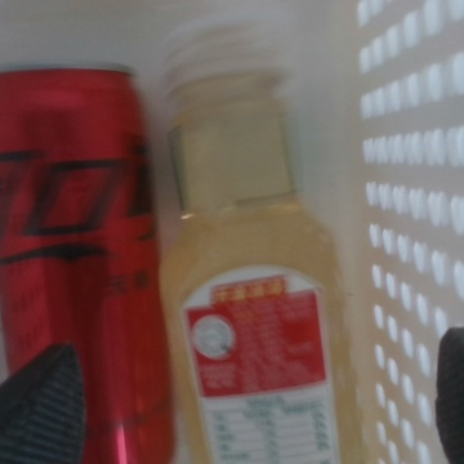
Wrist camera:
if the gripper stays where it is, does the red can seen at (x=65, y=245) have to go left to line up with it?
(A) No
(B) Yes
Answer: A
Does a 3 cm forward stroke of the gripper leave the fingertips short of the yellow bottle seen at (x=251, y=321)?
(A) No
(B) Yes
Answer: B
Down or up: in the picture, where is the red can seen at (x=65, y=245) compared with the yellow bottle seen at (x=251, y=321)?
(A) up
(B) down
Answer: A
Imagine someone sliding the red can seen at (x=65, y=245) over to the yellow bottle seen at (x=251, y=321). Right or left, in the image?
(A) left
(B) right
Answer: B
Does a forward translation of 12 cm carry the gripper's fingertips past the point level with the red can seen at (x=65, y=245)?
(A) No
(B) Yes
Answer: B
